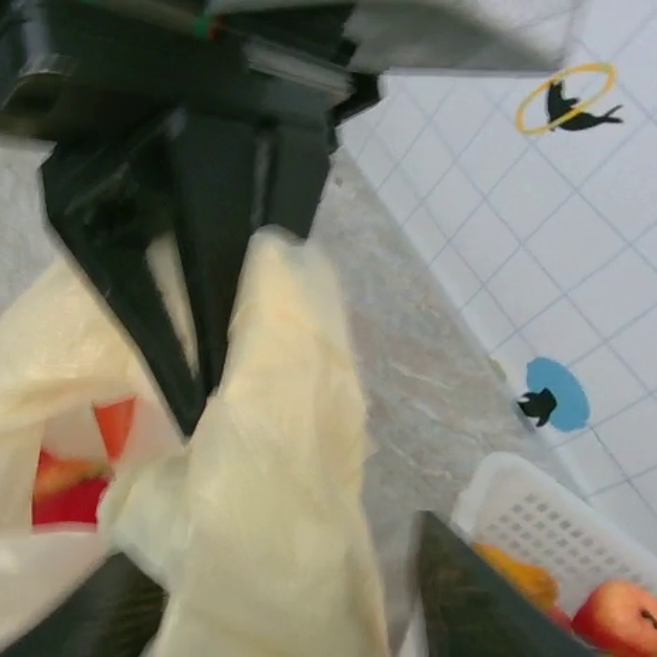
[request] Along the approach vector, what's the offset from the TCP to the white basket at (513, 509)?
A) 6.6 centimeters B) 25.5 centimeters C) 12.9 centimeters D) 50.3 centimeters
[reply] B) 25.5 centimeters
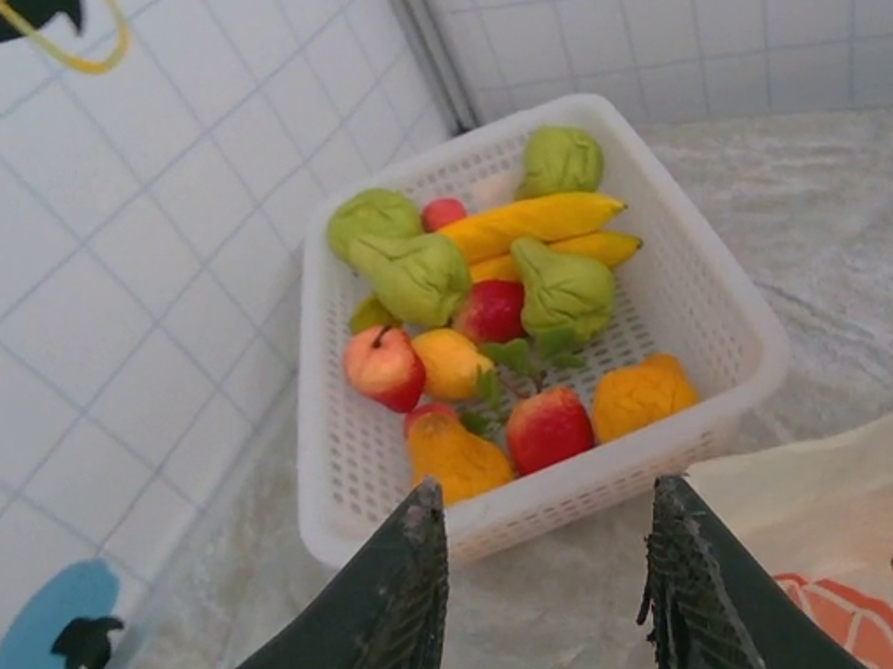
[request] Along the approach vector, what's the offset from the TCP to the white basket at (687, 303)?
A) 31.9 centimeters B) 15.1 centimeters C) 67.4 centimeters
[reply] A) 31.9 centimeters
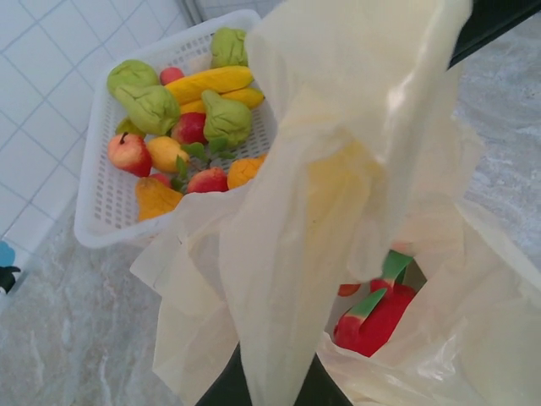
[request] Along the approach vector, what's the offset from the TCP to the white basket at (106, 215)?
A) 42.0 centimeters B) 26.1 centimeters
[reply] B) 26.1 centimeters
